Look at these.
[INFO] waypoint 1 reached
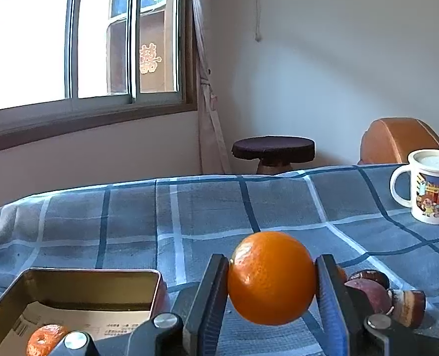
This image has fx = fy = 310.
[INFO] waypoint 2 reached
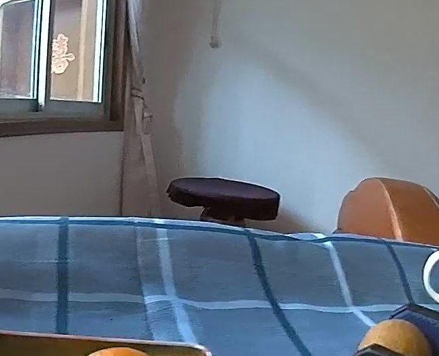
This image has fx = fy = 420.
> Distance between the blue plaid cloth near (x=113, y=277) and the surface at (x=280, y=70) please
2.39 m.
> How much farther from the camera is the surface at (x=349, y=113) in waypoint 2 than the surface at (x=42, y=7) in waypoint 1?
1.39 m.
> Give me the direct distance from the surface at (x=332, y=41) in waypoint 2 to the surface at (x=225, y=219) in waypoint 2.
1.32 m.
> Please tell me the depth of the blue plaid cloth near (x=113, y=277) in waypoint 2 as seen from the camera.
0.38 m.
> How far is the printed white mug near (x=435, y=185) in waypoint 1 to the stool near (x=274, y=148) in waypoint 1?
1.78 m.
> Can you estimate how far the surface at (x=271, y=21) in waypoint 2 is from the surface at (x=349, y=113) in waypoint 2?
0.73 m.
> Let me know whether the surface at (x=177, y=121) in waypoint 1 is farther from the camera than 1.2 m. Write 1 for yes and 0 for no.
1
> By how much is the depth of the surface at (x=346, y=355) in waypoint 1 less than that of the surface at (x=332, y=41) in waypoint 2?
2.42 m.
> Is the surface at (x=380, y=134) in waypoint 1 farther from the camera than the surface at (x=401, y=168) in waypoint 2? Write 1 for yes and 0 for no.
0
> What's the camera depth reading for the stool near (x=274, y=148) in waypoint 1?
2.12 m.
